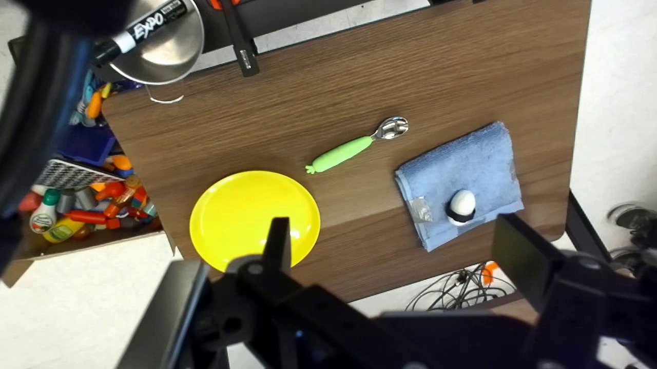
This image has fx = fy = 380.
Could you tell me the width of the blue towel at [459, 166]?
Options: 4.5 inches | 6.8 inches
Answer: 6.8 inches
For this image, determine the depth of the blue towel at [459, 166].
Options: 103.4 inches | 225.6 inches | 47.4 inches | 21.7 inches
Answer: 21.7 inches
